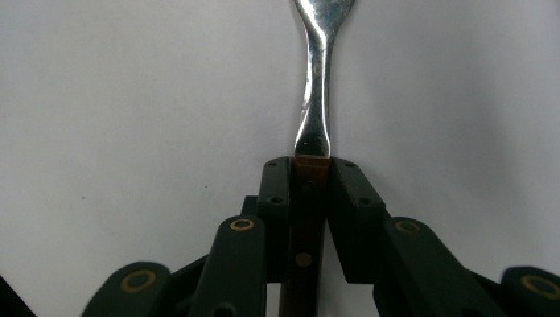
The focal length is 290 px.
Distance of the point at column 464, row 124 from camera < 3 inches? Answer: No
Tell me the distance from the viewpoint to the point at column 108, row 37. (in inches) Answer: 3.8
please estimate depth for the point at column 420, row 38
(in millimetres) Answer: 95
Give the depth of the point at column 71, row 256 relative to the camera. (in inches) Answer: 4.6
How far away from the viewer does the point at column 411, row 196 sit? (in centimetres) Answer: 10.6
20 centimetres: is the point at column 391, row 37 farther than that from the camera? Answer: No
